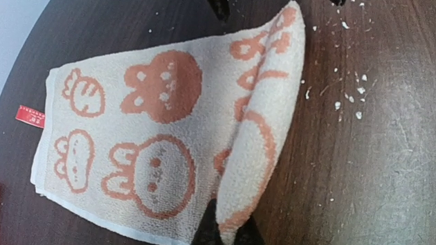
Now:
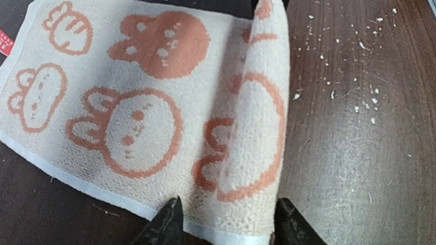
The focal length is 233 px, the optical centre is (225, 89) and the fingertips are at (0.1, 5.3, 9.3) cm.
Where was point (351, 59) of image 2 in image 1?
[331, 46]
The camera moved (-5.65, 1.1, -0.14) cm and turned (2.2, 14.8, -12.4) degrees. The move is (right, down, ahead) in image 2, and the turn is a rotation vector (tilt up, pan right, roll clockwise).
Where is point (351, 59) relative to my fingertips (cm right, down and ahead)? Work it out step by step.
In image 1: (331, 46)
Lens distortion: too large to triangulate
Estimated depth ≈ 14.9 cm
Right of the camera ≈ 9.0 cm
Down from the camera ≈ -2.1 cm
From the fingertips = (right, down, depth) - fingertips = (9.0, -2.1, 14.9) - (0.1, 5.3, 9.3) = (8.9, -7.4, 5.6) cm
Between the fingers? no
